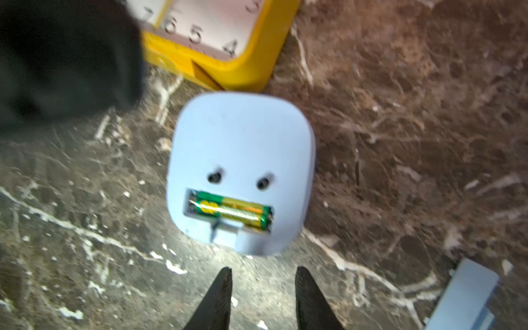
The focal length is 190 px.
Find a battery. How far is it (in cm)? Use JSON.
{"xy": [253, 214], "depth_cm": 10.9}
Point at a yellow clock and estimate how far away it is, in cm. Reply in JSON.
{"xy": [217, 41], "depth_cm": 12.5}
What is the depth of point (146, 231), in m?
0.171
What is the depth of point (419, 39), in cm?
12.4
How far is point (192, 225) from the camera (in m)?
0.117
